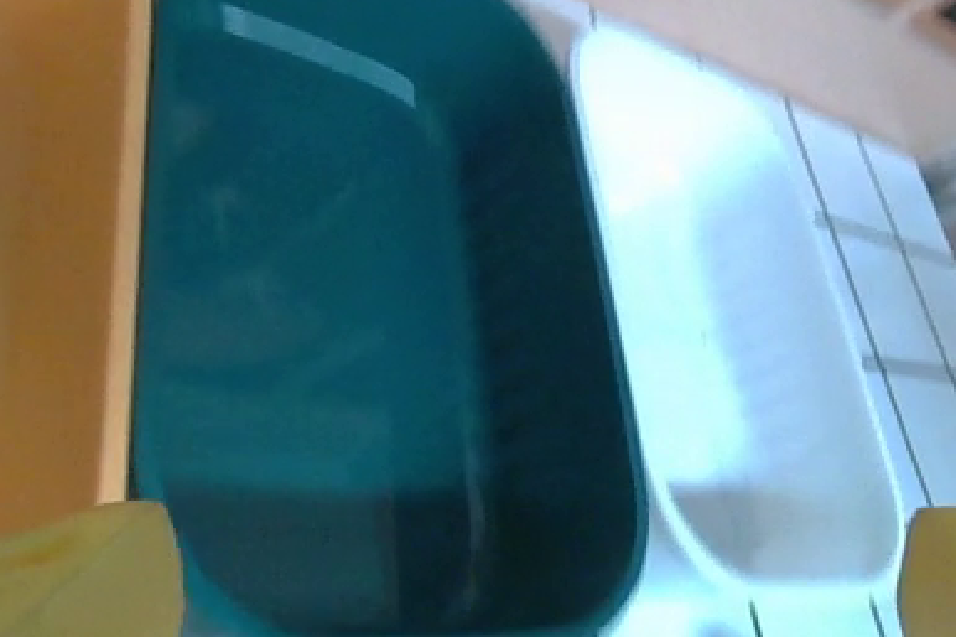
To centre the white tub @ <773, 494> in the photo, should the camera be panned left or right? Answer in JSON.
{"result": "right"}
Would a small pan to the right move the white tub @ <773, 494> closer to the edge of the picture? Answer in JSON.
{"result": "no"}
